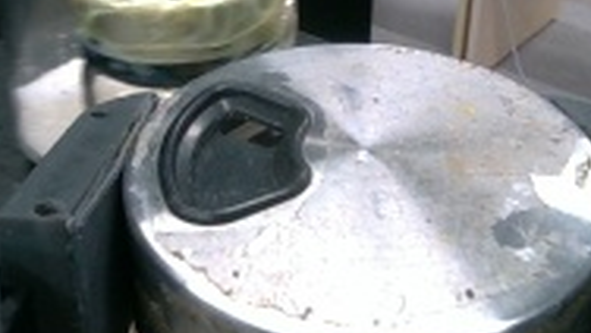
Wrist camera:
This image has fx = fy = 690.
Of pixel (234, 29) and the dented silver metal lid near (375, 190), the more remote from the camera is pixel (234, 29).
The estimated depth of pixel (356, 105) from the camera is 3.5 in.
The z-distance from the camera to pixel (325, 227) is 2.9 in.
